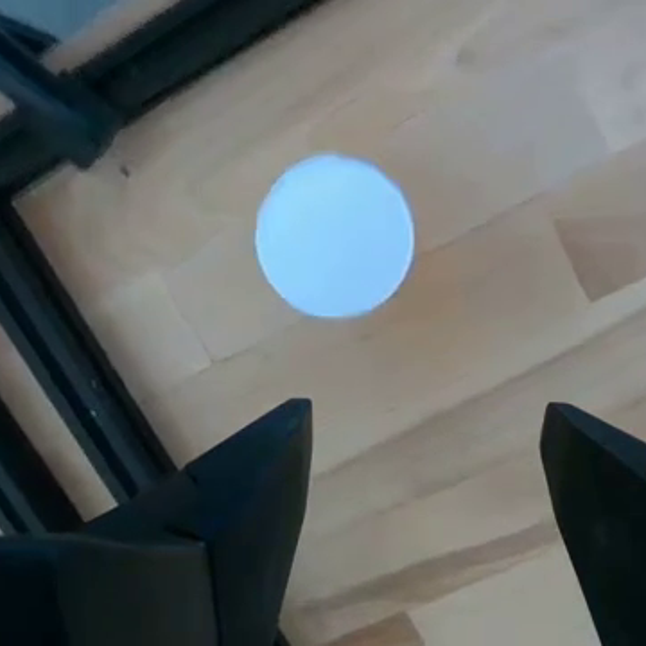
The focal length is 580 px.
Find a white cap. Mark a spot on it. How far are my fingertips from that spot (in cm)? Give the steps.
Where the fingertips would meet: at (430, 429), depth ≈ 11.0 cm
White cap: at (332, 226), depth ≈ 16.3 cm
Ahead = object depth − fingertip depth = 16.3 − 11.0 = 5.3 cm
Right of the fingertips ≈ -2.2 cm
Down from the fingertips ≈ -4.7 cm
Total distance = √(ahead² + right² + down²) = √(5.3² + (-2.2)² + (-4.7)²) = 7.4 cm
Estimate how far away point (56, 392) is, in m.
0.232
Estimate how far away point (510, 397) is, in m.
0.240
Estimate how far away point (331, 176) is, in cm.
16.0
